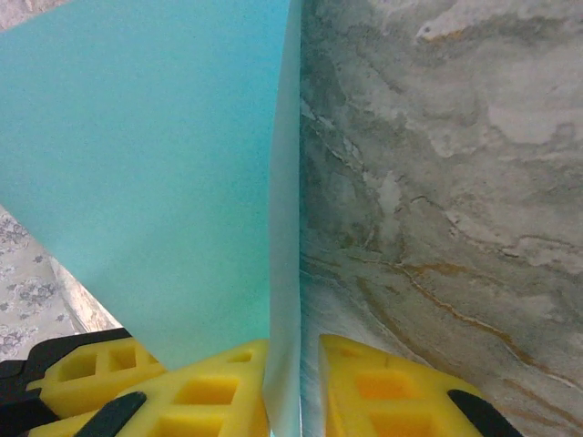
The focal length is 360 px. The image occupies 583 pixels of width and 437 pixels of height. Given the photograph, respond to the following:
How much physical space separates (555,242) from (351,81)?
0.052 metres

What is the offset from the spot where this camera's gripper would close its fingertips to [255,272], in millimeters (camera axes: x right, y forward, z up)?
(-12, 10, 20)

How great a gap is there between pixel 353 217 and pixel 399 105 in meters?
0.030

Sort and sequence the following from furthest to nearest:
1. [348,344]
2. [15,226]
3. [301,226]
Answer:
1. [15,226]
2. [301,226]
3. [348,344]

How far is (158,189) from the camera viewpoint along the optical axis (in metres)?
0.097

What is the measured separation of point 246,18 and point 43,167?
0.217 ft

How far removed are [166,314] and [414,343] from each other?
71 millimetres

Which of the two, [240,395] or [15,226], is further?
[15,226]

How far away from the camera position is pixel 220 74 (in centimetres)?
9.0

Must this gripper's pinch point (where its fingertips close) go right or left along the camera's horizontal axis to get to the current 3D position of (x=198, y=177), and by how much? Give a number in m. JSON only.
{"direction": "left", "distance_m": 0.027}

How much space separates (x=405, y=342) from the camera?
9.3 centimetres

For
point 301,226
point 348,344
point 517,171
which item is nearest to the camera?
point 517,171

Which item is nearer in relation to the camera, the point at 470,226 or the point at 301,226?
the point at 470,226

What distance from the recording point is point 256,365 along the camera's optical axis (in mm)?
74

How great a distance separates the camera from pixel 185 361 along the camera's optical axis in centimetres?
11.4

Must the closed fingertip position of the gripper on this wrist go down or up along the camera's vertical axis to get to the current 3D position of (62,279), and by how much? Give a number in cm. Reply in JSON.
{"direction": "down", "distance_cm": 6.1}

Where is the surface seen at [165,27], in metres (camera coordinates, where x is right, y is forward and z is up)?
(-0.031, 0.087, 0.047)

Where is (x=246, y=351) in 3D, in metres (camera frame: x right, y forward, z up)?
(-0.011, 0.082, -0.031)

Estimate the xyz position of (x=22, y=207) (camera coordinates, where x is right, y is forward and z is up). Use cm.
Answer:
(-7.4, 9.6, 0.3)

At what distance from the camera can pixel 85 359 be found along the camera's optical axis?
11.4cm

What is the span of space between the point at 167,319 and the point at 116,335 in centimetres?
3.1

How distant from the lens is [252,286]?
10.5 centimetres

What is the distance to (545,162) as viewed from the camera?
59 millimetres

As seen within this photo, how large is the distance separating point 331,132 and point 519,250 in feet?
0.160

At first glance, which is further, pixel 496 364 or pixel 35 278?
pixel 35 278

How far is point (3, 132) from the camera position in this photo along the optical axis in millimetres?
91

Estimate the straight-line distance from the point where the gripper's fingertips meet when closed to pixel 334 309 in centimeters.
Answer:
2.1
